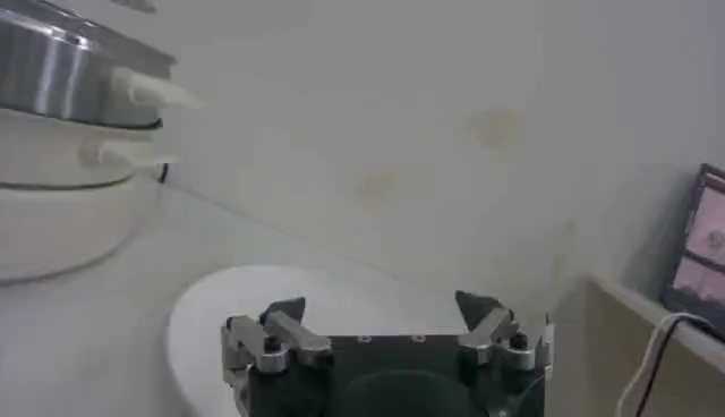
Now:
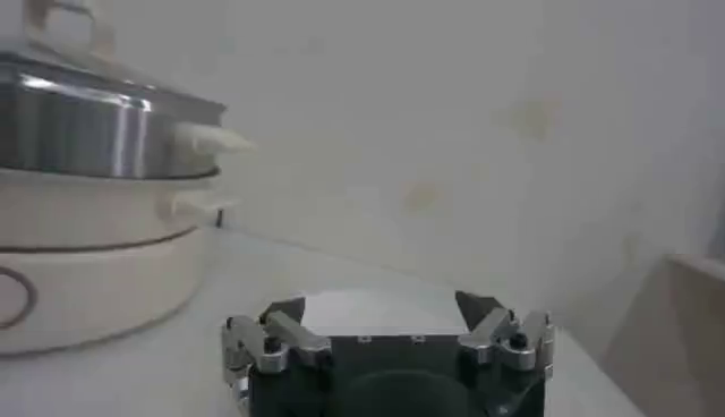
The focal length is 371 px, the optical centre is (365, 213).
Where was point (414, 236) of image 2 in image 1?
[360, 221]
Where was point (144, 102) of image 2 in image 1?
[80, 39]
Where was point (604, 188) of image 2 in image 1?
[544, 204]
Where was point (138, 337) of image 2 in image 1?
[49, 282]
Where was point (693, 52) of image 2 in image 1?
[642, 92]
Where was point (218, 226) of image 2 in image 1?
[160, 180]
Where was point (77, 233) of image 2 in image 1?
out of view
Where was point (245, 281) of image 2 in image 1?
[179, 241]
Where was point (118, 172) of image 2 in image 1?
[41, 109]
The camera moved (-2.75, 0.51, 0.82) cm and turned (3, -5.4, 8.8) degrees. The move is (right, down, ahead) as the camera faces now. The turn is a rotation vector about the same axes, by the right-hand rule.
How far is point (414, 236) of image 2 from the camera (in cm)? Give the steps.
Match in image 1: (360, 221)
Lens distortion: small
Without the rotation = (360, 221) rotated by (-3, 5.4, -8.8) degrees = (398, 238)
Disparity in x = 398 - 414 = -16 px
Pixels from centre = 398 - 365 = 33 px
Depth = (focal length * move right - pixels from centre * move ahead) / disparity = (371 * (-2.75) - 33 * 0.82) / (-16) = (-1020.25 - 27.06) / (-16) = -1047.31 / (-16) = 65.5 cm
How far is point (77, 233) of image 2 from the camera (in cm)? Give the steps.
Match in image 1: out of view, so can't triangulate
Depth: about 27.6 cm
